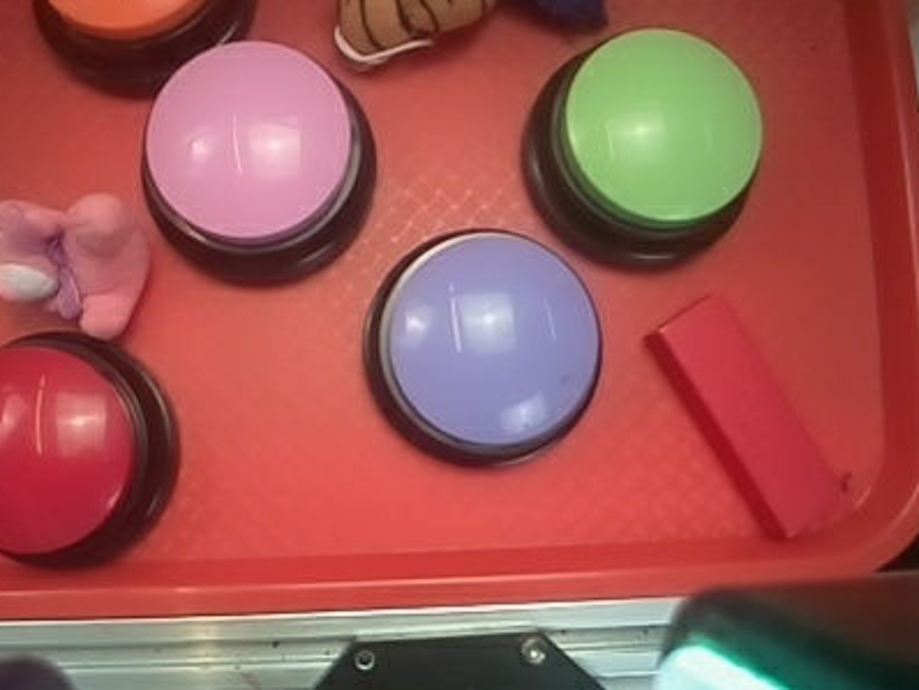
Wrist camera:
The lavender-blue button seen at (492, 342) is approximately 3.2 inches in width.
The pink button seen at (255, 153) is approximately 2.9 inches in width.
The red block is approximately 1.3 inches in width.
Measured point to point, the red button seen at (40, 448) and the red block seen at (744, 414) are 9.8 inches apart.
